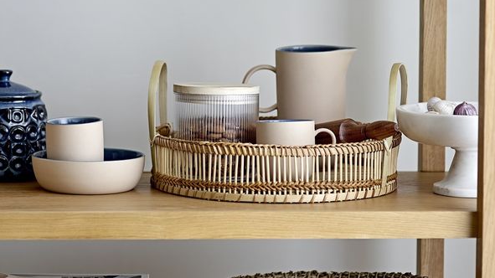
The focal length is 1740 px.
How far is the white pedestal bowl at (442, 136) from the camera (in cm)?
233.0
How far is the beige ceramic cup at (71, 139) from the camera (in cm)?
237.6
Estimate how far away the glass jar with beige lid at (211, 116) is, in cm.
239.7
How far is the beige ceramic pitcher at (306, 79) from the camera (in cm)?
247.2
